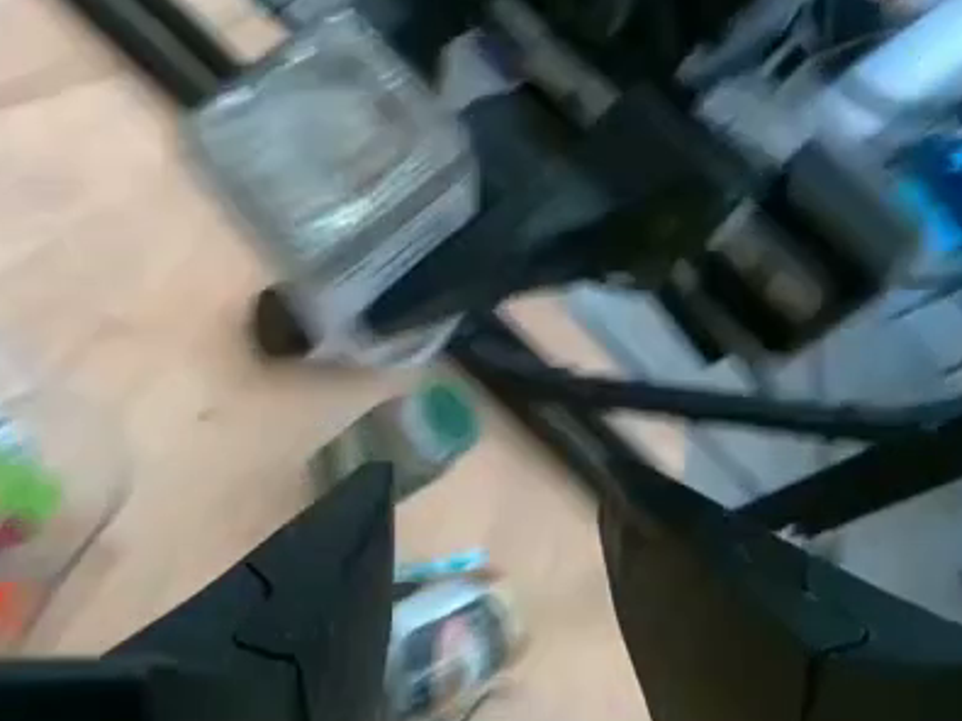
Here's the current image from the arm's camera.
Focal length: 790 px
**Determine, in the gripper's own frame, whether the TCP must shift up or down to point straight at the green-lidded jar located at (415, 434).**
It's down.

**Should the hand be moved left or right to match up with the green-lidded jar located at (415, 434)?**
Left for the green-lidded jar located at (415, 434).

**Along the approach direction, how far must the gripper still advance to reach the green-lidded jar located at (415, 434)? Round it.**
I'd say 27 cm.

